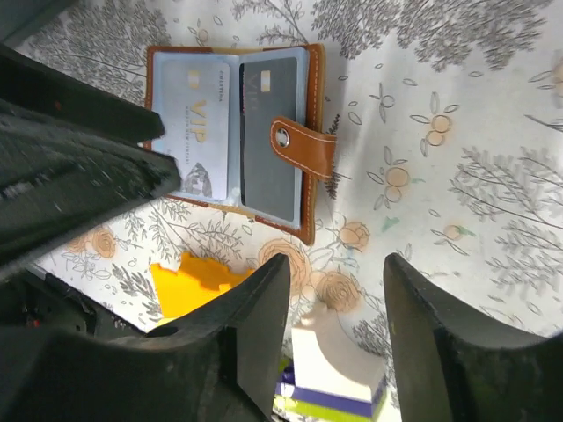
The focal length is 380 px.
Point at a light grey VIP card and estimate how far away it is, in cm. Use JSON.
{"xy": [193, 109], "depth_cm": 24.7}
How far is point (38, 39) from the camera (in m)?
0.305
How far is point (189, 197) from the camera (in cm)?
26.2
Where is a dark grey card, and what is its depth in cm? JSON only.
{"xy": [270, 75], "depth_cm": 20.4}
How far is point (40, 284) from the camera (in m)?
0.360
